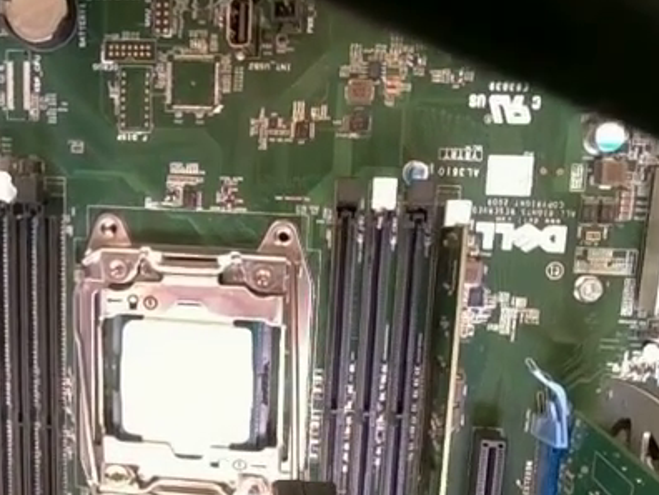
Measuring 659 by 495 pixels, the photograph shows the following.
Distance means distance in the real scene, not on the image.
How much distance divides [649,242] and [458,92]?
2.77 inches

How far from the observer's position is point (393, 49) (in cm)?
20.1

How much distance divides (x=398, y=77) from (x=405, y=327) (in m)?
0.074

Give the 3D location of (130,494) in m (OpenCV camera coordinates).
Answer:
(-0.066, 0.082, 0.208)

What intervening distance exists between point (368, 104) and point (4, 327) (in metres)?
0.137

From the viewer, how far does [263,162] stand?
0.668 ft

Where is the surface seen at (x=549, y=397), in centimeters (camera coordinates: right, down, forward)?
(6.4, 4.4, 19.8)

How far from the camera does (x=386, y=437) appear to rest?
0.678ft

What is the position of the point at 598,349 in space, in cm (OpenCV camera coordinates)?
(8.1, 3.1, 20.8)

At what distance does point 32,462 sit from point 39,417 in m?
0.016

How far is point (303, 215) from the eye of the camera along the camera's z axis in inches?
8.06

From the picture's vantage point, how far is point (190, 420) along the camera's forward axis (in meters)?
0.202

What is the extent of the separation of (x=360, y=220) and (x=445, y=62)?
0.052 m

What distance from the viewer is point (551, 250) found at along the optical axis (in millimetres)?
205

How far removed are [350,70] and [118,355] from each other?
113 mm

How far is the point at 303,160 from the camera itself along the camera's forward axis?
0.203 m

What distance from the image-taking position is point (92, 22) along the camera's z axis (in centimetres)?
20.1

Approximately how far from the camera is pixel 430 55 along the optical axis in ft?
0.663
